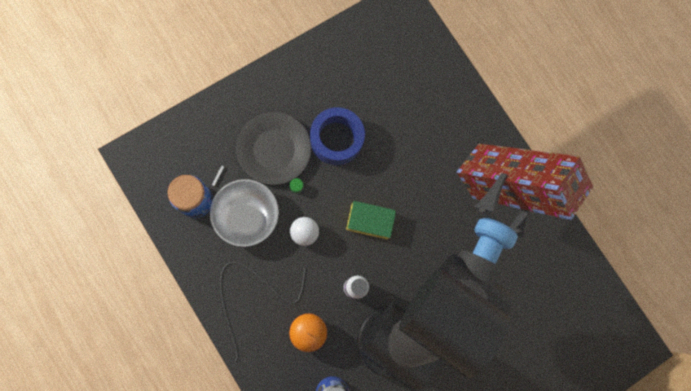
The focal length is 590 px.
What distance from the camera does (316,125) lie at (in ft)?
3.94

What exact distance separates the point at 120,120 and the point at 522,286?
53.16 inches

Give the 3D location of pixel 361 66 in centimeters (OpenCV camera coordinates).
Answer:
(3.4, -28.0, 128.1)

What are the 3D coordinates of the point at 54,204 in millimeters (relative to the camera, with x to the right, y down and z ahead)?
(-906, 29, 1836)

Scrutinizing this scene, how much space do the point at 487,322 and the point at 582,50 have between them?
5.107 ft

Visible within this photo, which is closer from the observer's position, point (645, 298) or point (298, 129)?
point (298, 129)

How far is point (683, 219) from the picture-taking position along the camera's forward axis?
6.457 ft

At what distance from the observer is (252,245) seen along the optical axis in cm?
120.0

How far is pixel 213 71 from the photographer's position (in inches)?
76.56

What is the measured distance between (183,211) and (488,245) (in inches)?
22.14

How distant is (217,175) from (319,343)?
398 millimetres

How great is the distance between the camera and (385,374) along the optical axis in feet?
3.74

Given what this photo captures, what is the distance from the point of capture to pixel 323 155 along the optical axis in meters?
1.19

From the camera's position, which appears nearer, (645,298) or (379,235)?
(379,235)

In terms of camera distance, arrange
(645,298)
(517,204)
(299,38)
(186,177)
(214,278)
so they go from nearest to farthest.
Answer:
1. (517,204)
2. (186,177)
3. (214,278)
4. (299,38)
5. (645,298)

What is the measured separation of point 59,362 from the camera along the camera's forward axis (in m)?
1.76

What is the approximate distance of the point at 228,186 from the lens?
1180 mm

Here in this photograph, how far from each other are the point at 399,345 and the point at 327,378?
0.869 feet

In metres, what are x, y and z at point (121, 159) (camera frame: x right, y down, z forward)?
(-0.461, -0.074, 1.211)

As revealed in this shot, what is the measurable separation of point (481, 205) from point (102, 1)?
61.64 inches

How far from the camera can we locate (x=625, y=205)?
1.96m

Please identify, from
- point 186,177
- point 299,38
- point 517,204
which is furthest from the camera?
point 299,38

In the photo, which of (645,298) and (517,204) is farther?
(645,298)
